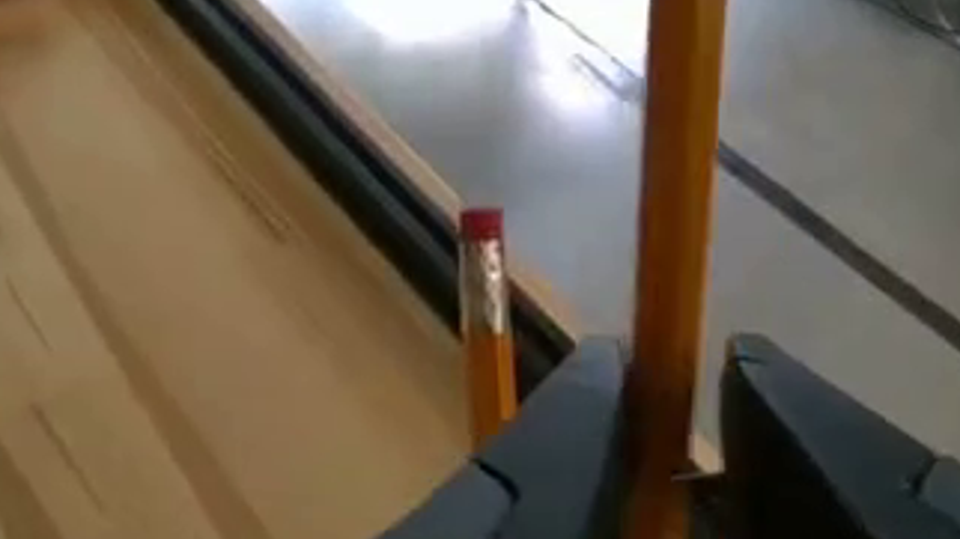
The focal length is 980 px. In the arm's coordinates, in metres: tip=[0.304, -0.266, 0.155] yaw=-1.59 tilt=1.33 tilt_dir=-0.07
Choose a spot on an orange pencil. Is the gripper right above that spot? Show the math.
Orange pencil: at (672, 90)
Going straight down, the gripper lands at: (689, 375)
Gap right in the picture: about -0.009 m
Gap up in the picture: about 0.005 m
Picture right, in the arm's axes = (cos(yaw), sin(yaw)) = (cos(-1.59), sin(-1.59)) = (-0.019, -1.000)
Picture up, in the arm's axes = (-sin(yaw), cos(yaw)) = (1.000, -0.019)
Move = gap right * picture right + gap up * picture up = -0.009 * (-0.019, -1.000) + 0.005 * (1.000, -0.019) = (0.005, 0.009) m
Goal = tip + move = (0.304, -0.266) + (0.005, 0.009) = (0.309, -0.257) m
Length of the move = sqrt(0.005^2 + 0.009^2) = 0.010 m
Lined up (within 0.02 m)? 0.010 < 0.02, so yes
